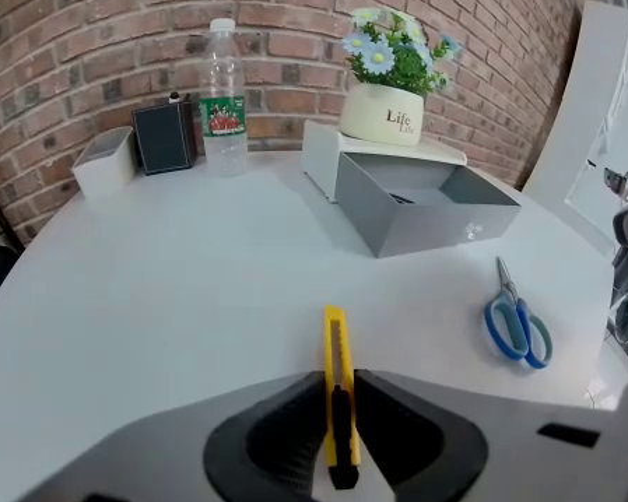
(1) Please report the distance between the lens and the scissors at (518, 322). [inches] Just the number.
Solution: 4.8
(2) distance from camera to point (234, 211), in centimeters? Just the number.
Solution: 24.1
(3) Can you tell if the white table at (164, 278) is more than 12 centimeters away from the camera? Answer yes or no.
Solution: yes
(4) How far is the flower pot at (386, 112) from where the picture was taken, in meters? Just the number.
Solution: 0.247
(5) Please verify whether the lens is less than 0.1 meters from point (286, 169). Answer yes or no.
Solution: no
